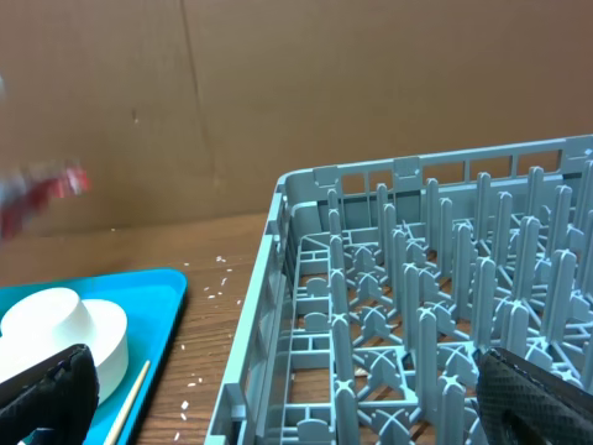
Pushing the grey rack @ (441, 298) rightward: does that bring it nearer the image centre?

No

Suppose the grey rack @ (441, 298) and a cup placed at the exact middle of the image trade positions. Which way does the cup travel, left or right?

Right

